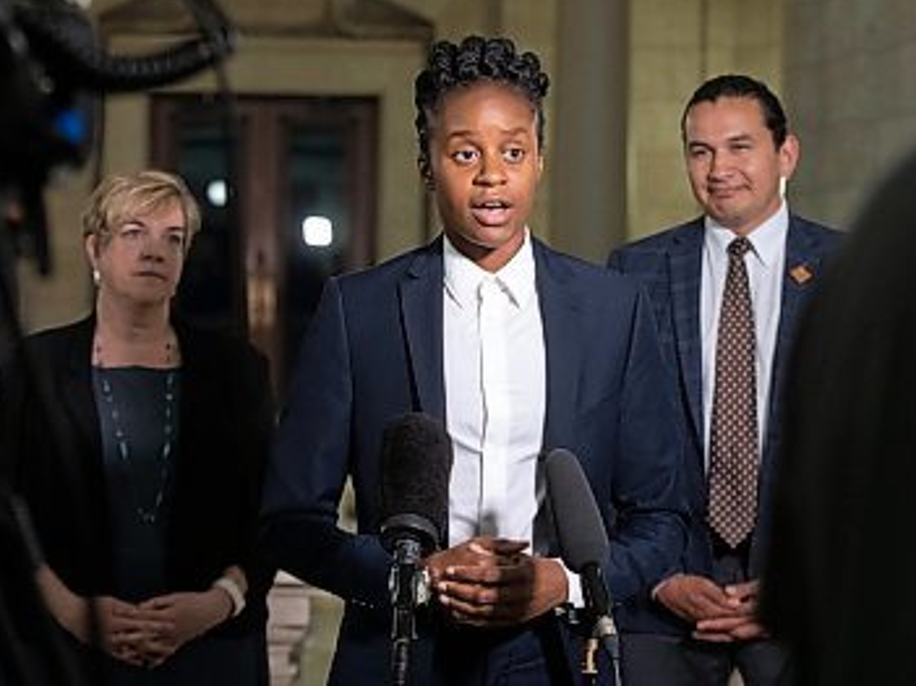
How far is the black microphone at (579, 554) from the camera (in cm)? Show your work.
Opposite edges: (552, 449), (614, 666)
Actual size across the view ≈ 29.8 cm
Apparent size = √((614 − 552)² + (666 − 449)²) = 226 px
Focal length ≈ 2770 px
Depth = focal length × actual size ÷ apparent size = 2770 × 29.8 ÷ 226 = 365.2 cm
